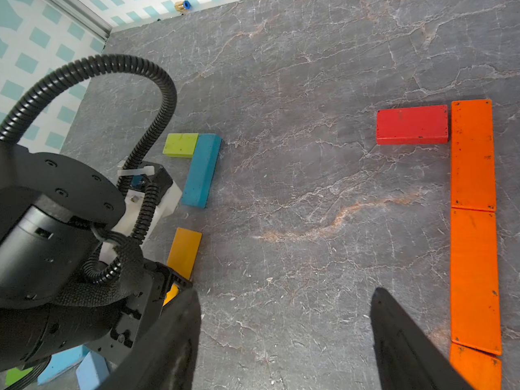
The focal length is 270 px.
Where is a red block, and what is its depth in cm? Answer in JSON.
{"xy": [408, 125], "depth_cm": 25.5}
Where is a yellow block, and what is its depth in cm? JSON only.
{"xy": [187, 239], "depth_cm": 33.6}
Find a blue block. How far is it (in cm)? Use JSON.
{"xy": [209, 142], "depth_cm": 35.8}
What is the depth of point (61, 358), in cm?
35.0
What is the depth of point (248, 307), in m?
0.279
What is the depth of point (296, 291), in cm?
26.5
